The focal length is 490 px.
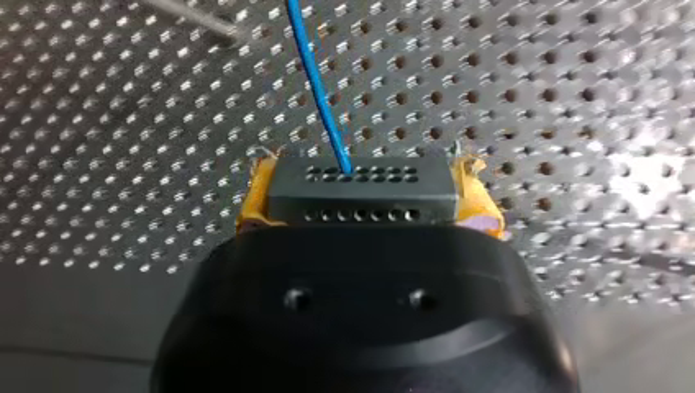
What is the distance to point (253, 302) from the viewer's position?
0.252 feet

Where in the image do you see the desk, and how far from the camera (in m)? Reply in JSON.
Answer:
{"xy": [531, 99], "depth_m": 0.267}

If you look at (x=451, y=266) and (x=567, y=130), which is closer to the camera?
(x=451, y=266)

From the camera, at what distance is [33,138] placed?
0.33 metres

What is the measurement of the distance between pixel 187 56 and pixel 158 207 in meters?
0.10

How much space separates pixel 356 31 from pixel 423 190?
19.0 centimetres

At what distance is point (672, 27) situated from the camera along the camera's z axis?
0.817 ft

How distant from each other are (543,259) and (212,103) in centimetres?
21.7

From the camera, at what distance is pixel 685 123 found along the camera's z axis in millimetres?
254

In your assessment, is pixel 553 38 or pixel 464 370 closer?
pixel 464 370

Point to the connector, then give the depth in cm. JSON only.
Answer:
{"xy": [366, 205], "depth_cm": 11.6}

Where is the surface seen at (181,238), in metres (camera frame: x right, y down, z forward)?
(-0.109, 0.024, 0.323)

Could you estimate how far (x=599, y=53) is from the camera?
10.14 inches

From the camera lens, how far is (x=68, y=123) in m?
0.33

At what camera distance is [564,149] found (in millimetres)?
270

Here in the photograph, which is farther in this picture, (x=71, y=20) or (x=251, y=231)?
(x=71, y=20)

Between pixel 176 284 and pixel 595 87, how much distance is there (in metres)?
0.28

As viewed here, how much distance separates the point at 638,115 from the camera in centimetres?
25.8

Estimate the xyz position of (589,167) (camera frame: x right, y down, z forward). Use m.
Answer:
(0.132, -0.019, 0.267)
